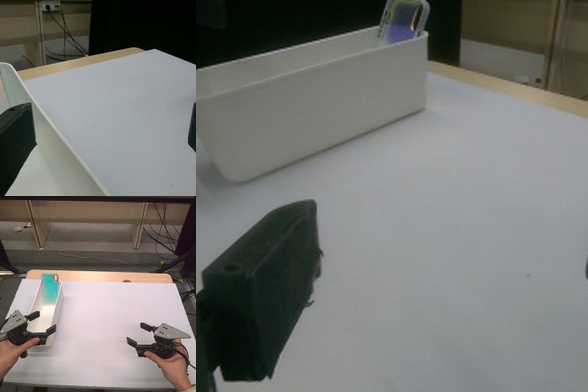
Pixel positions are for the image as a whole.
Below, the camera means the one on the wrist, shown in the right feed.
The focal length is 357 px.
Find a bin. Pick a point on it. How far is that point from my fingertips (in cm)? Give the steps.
Where the fingertips would meet: pixel (448, 216), depth ≈ 11.2 cm
Bin: pixel (312, 98), depth ≈ 35.4 cm
Forward = object depth − fingertip depth = 35.4 − 11.2 = 24.2 cm
Right of the fingertips ≈ -11.7 cm
Down from the fingertips ≈ -10.3 cm
Distance = √(forward² + right² + down²) = √(24.2² + (-11.7)² + (-10.3)²) = 28.8 cm
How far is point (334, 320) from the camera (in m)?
0.226
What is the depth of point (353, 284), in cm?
24.8
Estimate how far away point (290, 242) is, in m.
0.079
